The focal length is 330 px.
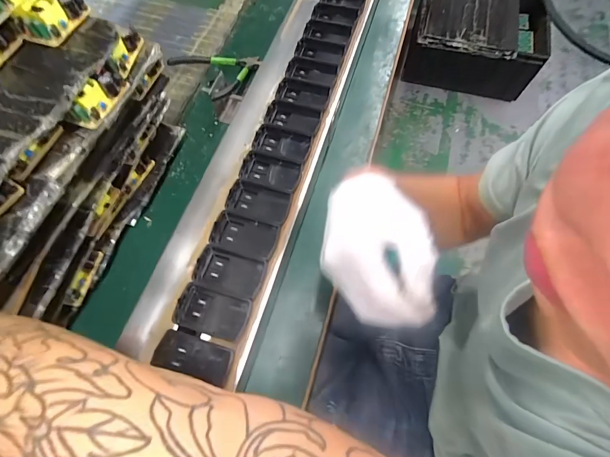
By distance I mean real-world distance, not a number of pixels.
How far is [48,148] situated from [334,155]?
13.00 inches

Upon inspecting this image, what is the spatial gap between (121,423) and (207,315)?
197 mm

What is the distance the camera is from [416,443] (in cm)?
41.0

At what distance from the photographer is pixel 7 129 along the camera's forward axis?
0.28m

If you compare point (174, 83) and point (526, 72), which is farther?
point (526, 72)

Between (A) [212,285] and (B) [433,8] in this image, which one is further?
(B) [433,8]

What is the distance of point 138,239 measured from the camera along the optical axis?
16.49 inches

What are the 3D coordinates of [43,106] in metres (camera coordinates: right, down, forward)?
(-0.232, -0.108, 0.294)

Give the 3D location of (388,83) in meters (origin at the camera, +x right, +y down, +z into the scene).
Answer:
(0.135, -0.234, 0.535)

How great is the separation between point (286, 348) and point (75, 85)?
13.20 inches

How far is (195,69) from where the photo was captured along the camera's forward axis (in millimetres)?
531

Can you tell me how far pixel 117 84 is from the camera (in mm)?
334

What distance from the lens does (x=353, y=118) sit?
0.50 m

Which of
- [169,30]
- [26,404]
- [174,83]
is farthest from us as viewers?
[169,30]

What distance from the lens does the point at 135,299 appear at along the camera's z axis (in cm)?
38.8

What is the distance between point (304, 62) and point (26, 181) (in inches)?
14.03

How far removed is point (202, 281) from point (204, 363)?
0.254 ft

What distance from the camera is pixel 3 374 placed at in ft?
0.48

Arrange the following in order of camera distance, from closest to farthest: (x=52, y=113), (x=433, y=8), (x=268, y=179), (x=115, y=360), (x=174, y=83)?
(x=115, y=360), (x=52, y=113), (x=268, y=179), (x=174, y=83), (x=433, y=8)

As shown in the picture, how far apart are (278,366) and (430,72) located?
1.50 m

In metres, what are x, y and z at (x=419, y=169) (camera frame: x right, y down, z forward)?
(0.480, -0.246, 1.390)

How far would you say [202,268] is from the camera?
339 millimetres

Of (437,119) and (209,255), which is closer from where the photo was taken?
(209,255)
